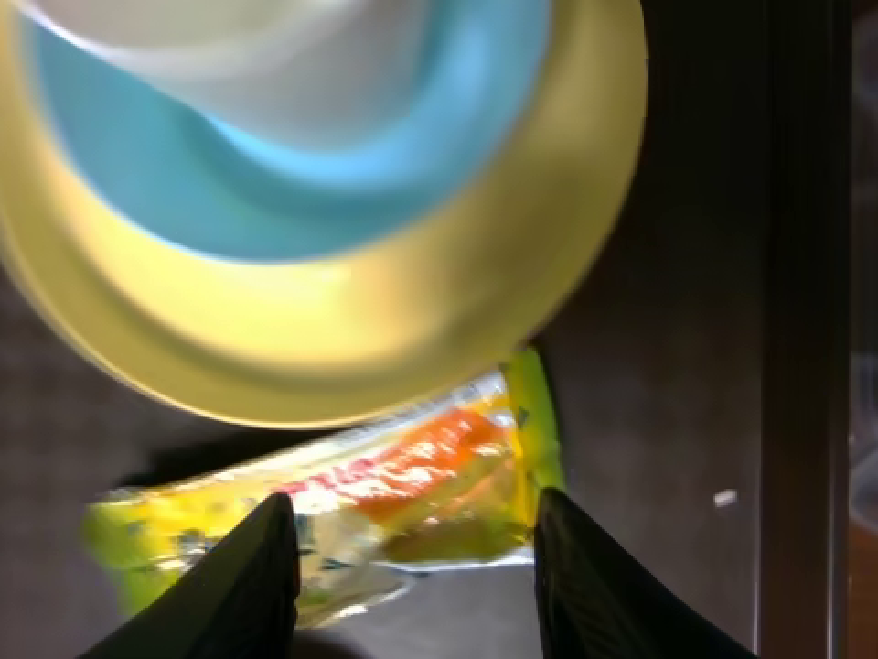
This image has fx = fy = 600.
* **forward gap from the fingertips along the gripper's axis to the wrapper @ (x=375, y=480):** 2.4 in.
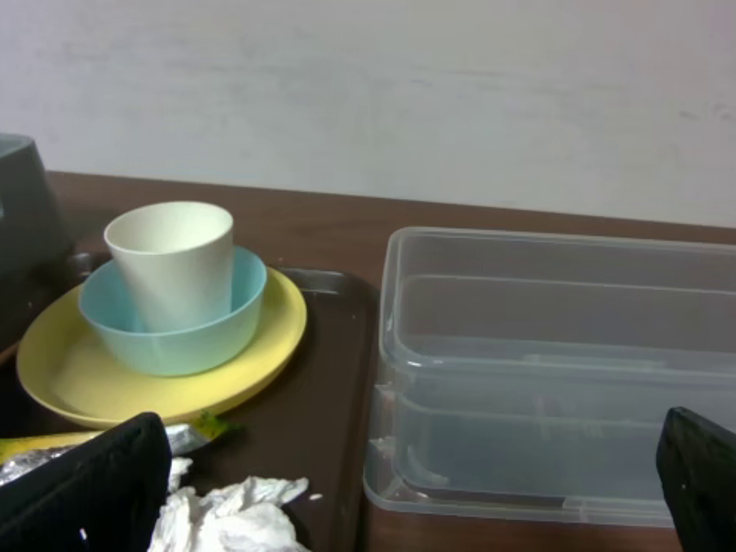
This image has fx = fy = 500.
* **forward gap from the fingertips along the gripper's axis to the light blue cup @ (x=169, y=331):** 8.1 in.
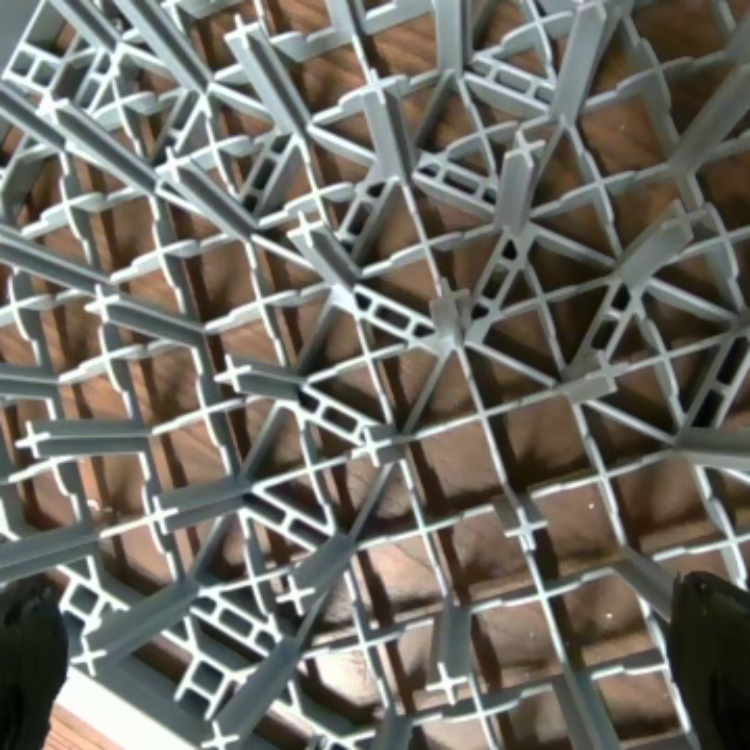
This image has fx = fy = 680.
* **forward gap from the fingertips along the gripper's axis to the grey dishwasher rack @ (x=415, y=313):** 8.4 in.
